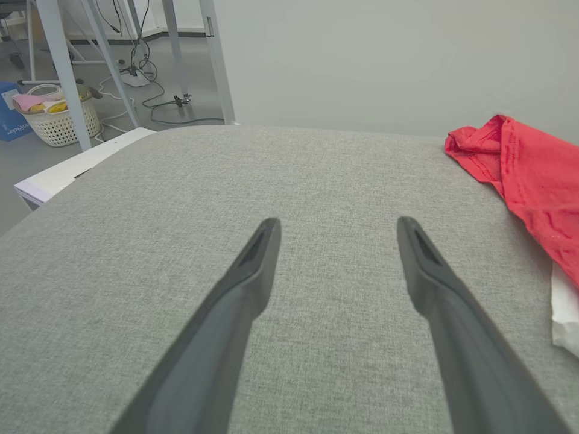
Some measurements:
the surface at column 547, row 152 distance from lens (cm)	24.7
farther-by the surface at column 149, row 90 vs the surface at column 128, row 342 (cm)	152.0
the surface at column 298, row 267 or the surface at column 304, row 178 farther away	surface at column 304, row 178
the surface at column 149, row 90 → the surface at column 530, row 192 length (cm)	190.2
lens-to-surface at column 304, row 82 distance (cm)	58.5
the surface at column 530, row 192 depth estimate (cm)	22.7
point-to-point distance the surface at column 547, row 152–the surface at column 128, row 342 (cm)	37.1
